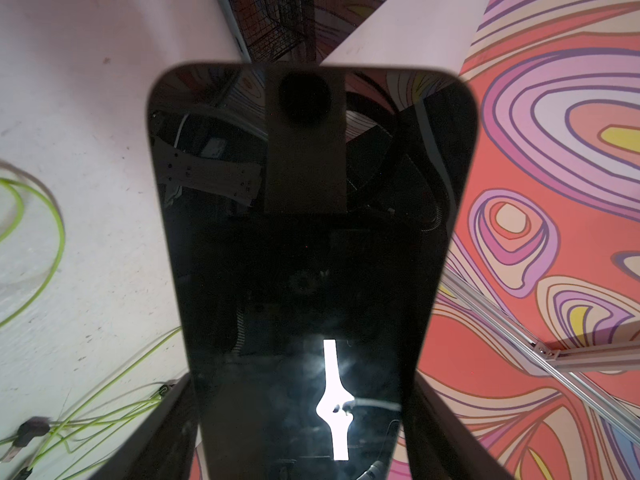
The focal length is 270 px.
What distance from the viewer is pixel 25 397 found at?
0.144m

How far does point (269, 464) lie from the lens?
104 millimetres

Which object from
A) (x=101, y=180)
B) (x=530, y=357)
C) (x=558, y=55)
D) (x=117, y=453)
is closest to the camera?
(x=117, y=453)

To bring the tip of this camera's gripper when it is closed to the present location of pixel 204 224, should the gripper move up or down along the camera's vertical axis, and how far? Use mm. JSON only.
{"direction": "up", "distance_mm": 53}

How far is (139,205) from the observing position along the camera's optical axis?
129 mm

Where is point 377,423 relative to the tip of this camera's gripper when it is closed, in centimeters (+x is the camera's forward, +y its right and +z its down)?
(0.0, 2.8, 1.0)

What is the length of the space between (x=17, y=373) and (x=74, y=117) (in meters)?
0.140

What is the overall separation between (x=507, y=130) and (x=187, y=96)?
0.499 m

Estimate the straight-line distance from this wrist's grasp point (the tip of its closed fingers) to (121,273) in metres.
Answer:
0.122

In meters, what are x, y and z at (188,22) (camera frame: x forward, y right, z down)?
(0.100, -0.052, -0.080)

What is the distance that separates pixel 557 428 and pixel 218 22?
2.924 ft

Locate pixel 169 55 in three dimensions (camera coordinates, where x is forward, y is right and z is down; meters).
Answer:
(0.101, -0.060, -0.069)

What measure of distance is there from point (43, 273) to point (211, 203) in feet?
0.374

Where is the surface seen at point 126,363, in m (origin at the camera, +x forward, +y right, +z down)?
(0.200, -0.153, 0.092)

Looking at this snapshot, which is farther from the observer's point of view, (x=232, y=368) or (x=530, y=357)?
(x=530, y=357)

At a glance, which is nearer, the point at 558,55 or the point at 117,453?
the point at 117,453

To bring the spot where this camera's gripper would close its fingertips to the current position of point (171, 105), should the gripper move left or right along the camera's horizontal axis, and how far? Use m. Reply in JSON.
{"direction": "left", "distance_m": 0.024}

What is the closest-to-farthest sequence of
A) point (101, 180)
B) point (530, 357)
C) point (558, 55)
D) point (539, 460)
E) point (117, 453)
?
point (117, 453) < point (101, 180) < point (558, 55) < point (539, 460) < point (530, 357)

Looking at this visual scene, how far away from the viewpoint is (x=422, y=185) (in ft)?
0.213

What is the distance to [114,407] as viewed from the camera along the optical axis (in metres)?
0.224

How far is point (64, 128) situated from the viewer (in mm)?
89

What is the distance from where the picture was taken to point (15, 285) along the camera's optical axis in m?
0.106

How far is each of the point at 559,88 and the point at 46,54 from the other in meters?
0.487

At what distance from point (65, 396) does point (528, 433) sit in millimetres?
820

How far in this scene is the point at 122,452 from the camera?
2.28 inches

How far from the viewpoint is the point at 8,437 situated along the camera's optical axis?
0.152 meters
